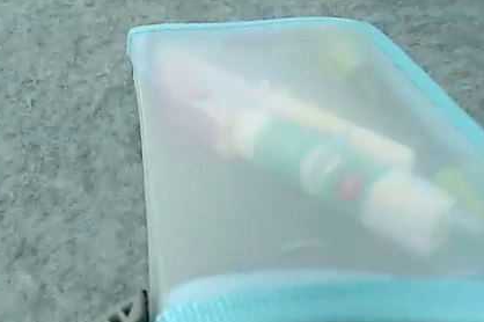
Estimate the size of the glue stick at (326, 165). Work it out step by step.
True size ≈ 9.6 cm
Endpoints: (236, 116), (447, 231)
Apparent size = √((447 - 236)² + (231 - 116)²) = 240 px
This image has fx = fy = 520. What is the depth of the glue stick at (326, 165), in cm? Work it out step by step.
Depth = focal length · true size / apparent size = 520 · 9.6 / 240 = 20.8 cm
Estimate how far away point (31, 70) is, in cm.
26.5
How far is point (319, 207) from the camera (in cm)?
19.9
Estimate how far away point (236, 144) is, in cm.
21.6
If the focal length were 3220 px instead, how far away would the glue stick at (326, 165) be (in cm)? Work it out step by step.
Depth = focal length · true size / apparent size = 3220 · 9.6 / 240 = 128.8 cm
